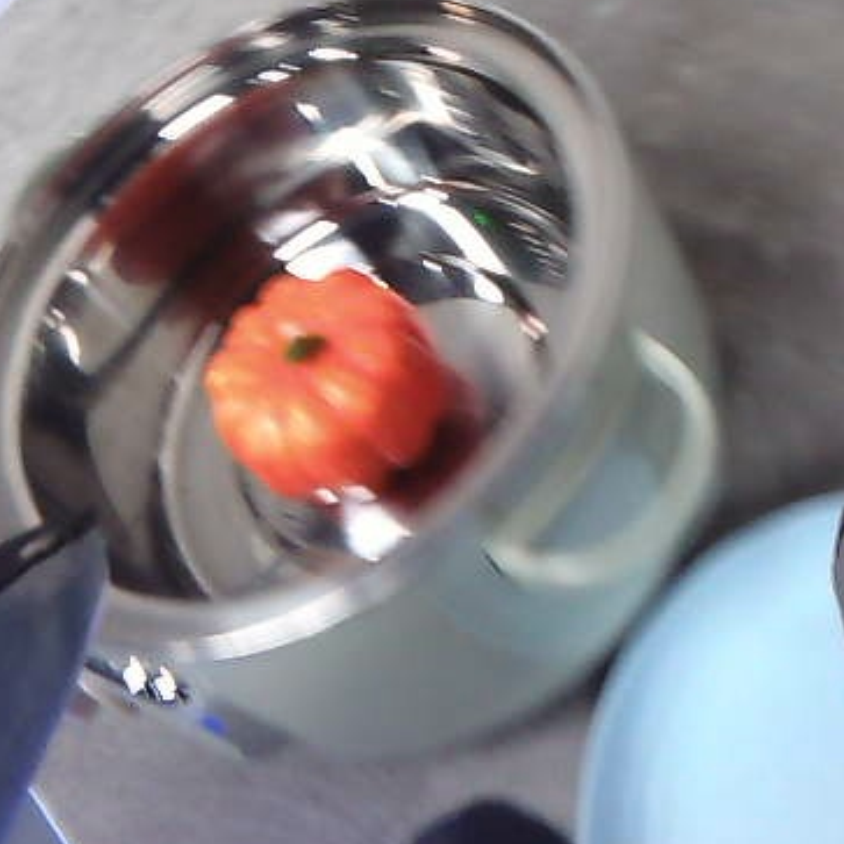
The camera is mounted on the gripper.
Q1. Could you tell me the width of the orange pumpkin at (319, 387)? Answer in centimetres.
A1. 7.5 centimetres

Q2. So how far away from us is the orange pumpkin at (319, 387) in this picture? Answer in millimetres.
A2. 338 millimetres

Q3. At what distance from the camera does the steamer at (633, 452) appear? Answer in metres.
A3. 0.285 metres

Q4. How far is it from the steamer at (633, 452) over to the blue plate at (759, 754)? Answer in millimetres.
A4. 117 millimetres

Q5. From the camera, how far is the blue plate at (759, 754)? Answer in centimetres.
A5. 32.8 centimetres

